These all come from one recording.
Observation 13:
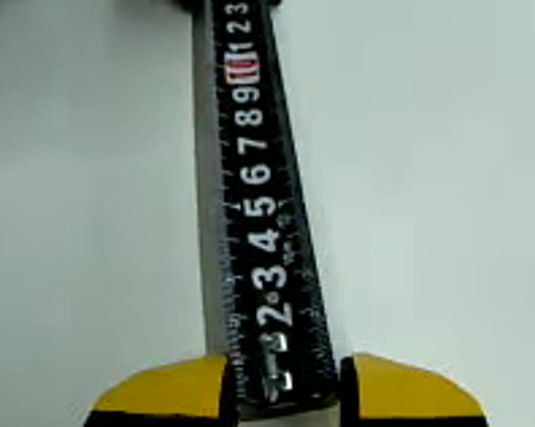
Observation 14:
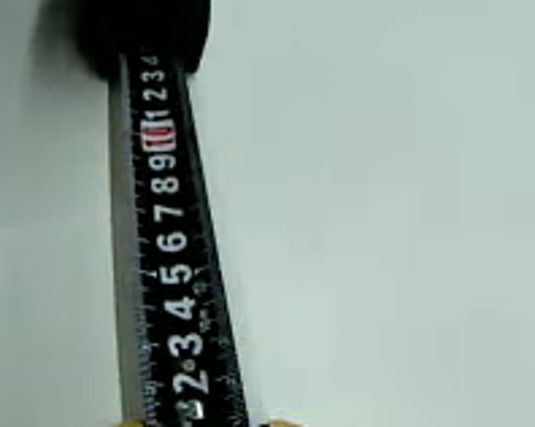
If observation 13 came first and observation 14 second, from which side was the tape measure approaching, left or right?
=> Right.
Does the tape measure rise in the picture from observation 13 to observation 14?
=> No.
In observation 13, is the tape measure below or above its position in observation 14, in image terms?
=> Above.
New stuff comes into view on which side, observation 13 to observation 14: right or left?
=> Right.
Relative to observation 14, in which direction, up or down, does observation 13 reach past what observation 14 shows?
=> Down.
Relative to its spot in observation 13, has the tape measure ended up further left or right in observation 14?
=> Left.
